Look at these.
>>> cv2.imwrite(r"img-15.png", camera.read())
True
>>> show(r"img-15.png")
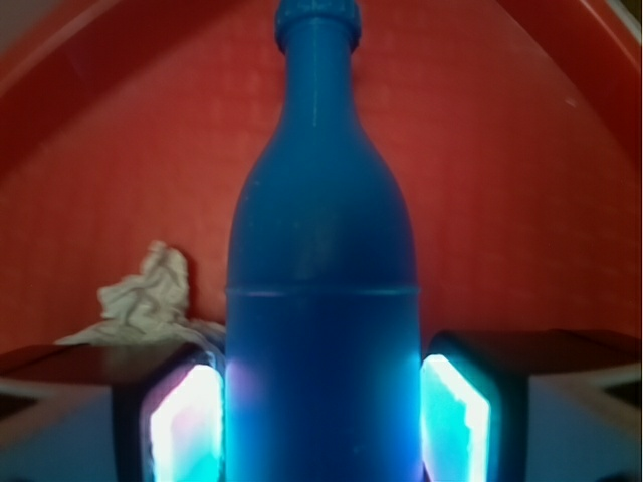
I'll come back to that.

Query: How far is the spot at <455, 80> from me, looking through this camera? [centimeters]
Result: 10.6 cm
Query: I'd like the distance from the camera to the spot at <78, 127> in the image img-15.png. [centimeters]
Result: 9.8 cm
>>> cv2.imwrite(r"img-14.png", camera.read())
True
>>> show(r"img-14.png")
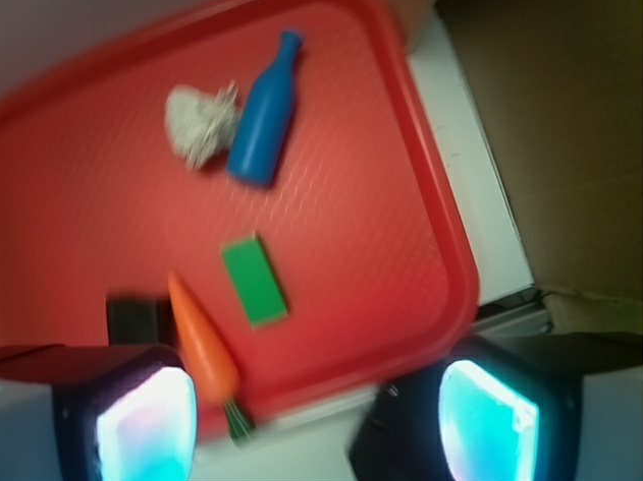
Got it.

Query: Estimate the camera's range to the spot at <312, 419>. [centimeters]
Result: 26.5 cm
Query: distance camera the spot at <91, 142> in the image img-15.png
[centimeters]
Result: 9.8 cm
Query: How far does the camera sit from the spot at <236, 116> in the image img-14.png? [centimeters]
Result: 24.6 cm
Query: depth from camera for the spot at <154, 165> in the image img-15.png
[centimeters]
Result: 9.9 cm
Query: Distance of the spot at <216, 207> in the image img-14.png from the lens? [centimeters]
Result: 26.0 cm
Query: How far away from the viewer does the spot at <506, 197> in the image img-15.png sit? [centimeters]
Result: 10.4 cm
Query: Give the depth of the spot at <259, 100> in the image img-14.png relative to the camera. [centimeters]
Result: 24.0 cm
